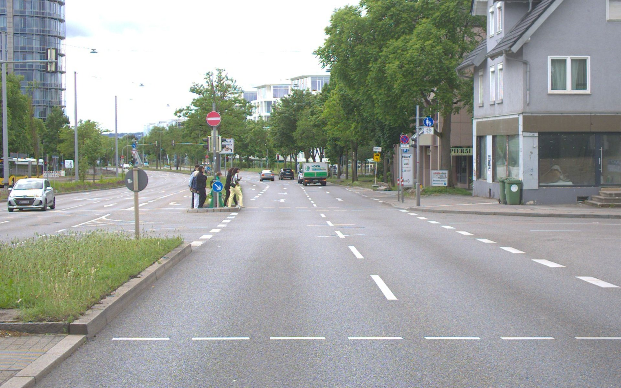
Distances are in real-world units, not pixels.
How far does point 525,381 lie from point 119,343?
3628mm

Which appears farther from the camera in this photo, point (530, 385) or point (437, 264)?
point (437, 264)

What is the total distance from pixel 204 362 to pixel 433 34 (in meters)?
50.9

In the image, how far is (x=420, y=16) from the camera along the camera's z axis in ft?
198

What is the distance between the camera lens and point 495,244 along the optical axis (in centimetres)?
2325

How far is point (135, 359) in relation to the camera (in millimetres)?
8943

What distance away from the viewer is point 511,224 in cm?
3182

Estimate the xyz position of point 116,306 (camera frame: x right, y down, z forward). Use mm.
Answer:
(-1971, 1186, 11372)

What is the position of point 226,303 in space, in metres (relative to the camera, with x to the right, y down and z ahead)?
(-0.94, 1.30, 12.82)

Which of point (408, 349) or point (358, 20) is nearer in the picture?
point (408, 349)

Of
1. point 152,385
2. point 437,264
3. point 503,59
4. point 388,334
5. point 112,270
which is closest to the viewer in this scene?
point 152,385

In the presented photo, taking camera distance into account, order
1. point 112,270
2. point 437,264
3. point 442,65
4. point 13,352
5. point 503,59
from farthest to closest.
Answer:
1. point 442,65
2. point 503,59
3. point 437,264
4. point 112,270
5. point 13,352

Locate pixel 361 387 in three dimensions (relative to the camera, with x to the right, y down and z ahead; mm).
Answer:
(381, 1409, 7973)

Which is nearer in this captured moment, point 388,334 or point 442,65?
point 388,334

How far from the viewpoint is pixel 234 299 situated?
13.1 metres

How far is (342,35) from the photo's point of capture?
6256 cm

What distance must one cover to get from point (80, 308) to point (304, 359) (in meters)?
2.48

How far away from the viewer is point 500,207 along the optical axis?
41.2m

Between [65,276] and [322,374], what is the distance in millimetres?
4271

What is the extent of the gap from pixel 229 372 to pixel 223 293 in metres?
5.45

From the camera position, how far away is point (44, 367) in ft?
27.2

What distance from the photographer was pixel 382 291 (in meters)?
14.1

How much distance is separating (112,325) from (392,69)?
50.6 metres
